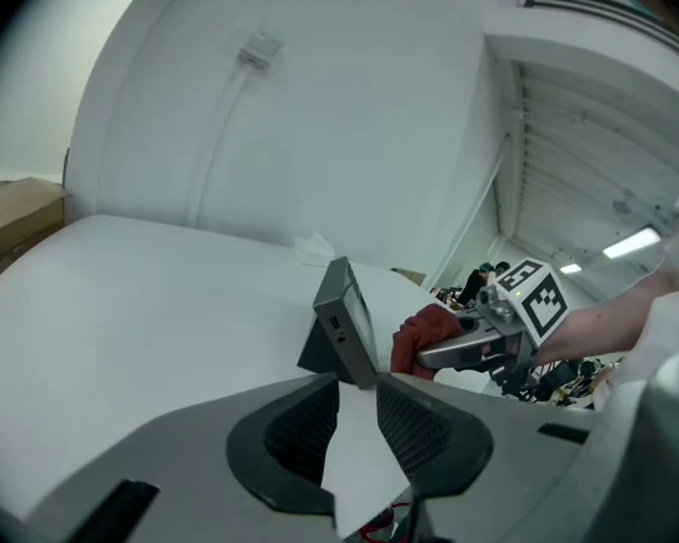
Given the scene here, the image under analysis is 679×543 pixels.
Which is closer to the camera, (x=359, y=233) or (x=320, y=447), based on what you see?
(x=320, y=447)

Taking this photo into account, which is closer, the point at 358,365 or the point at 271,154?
the point at 358,365

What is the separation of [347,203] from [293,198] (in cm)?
23.1

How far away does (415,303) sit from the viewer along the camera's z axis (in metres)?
0.614

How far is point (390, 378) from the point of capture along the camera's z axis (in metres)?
0.086

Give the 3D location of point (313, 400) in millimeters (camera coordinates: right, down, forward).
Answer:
(-12, 58, 73)

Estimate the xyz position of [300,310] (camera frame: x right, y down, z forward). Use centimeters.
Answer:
(-7.1, 7.1, 33.4)

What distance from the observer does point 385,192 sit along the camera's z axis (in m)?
0.824

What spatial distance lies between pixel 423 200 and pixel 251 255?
1.000 meters

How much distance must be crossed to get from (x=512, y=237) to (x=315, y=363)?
552.7 centimetres

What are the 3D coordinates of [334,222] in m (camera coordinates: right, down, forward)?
(-0.021, -0.201, 0.753)

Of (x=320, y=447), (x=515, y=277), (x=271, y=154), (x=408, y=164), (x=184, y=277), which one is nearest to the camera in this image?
(x=320, y=447)

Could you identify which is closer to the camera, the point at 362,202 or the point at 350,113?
the point at 350,113

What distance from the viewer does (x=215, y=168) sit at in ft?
1.402

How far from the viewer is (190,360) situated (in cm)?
16.7

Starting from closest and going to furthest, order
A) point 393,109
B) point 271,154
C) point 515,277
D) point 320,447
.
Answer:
point 320,447 → point 515,277 → point 271,154 → point 393,109

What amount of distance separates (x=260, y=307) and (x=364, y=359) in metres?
0.191

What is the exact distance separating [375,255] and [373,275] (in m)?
0.362

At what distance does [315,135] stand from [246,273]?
0.474m

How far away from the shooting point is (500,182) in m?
2.048

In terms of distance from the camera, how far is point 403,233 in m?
1.086

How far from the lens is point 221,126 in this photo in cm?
38.0

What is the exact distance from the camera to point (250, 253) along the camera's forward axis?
45.0 centimetres
